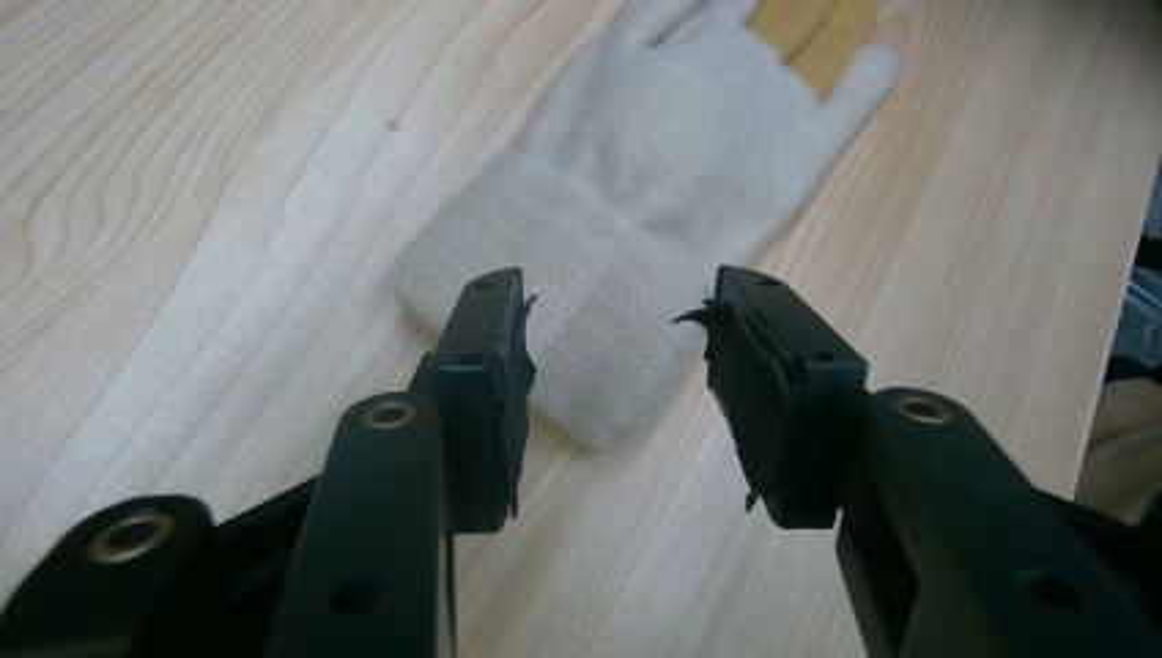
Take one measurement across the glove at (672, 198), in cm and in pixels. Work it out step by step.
Actual size ≈ 8.0 cm
Endpoints: (544, 99), (752, 260)
Apparent size = √((752 − 544)² + (260 − 99)²) = 263 px
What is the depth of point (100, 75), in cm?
16.4
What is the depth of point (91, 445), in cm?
13.5
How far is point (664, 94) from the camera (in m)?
0.161
